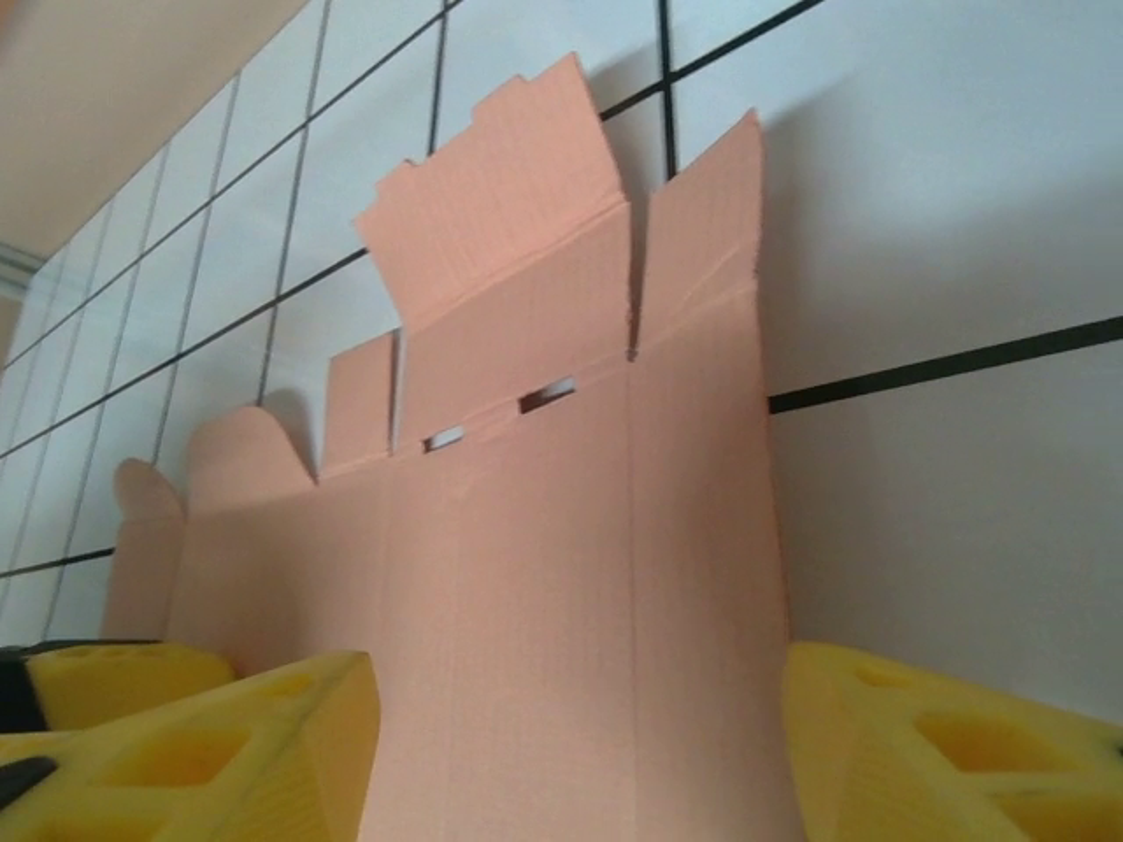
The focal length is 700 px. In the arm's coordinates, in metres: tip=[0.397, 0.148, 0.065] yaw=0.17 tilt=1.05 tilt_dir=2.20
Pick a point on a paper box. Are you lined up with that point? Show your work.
Paper box: pixel (527, 579)
Going straight down, the gripper lands at: (748, 698)
Error right in the picture ≈ -0.055 m
Error up in the picture ≈ 0.031 m
Picture right, in the arm's axes = (cos(yaw), sin(yaw)) = (cos(0.17), sin(0.17)) = (0.986, 0.169)
Picture up, in the arm's axes = (-sin(yaw), cos(yaw)) = (-0.169, 0.986)
Move = error right × picture right + error up × picture up = -0.055 × (0.986, 0.169) + 0.031 × (-0.169, 0.986) = (-0.059, 0.021) m
New position = tip + move = (0.397, 0.148) + (-0.059, 0.021) = (0.338, 0.169) m
Distance to move = √((-0.059)² + 0.021²) = 0.063 m
Lined up (within 0.02 m)? 0.063 ≥ 0.02, so no
